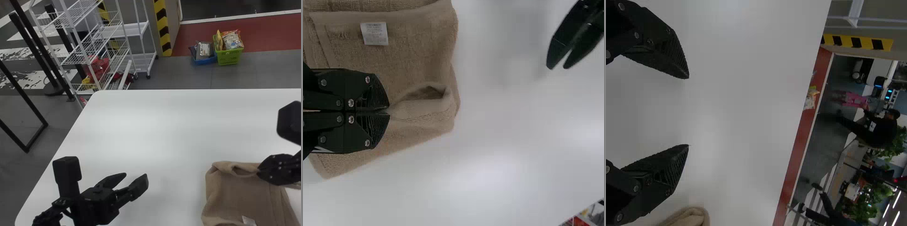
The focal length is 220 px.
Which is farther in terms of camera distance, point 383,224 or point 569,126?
point 569,126

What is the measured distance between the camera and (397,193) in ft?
1.119

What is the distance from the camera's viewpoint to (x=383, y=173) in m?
0.325

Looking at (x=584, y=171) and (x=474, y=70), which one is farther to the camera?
(x=584, y=171)

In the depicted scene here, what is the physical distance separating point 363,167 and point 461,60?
0.216m

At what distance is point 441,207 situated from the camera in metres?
0.382

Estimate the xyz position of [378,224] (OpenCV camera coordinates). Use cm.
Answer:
(-11.5, 17.1, 33.7)

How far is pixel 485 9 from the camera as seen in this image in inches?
13.47

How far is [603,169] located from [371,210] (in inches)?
24.33

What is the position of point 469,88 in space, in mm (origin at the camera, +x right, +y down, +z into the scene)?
(27, -41, 359)

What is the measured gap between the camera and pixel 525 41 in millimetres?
390

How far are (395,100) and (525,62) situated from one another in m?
0.251

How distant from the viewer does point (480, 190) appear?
414 mm

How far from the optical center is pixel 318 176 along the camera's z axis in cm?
28.7

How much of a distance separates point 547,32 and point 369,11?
0.319 meters

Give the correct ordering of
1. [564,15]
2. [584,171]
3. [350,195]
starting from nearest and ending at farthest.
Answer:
[350,195]
[564,15]
[584,171]

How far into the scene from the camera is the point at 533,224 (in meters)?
0.508

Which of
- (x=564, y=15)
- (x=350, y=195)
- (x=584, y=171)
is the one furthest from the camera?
(x=584, y=171)

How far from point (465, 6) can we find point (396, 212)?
0.338m

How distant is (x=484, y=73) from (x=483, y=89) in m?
0.029

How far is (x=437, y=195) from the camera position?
0.374m

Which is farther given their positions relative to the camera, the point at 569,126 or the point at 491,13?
the point at 569,126

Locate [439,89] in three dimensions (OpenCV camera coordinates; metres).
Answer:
(-0.019, -0.032, 0.302)
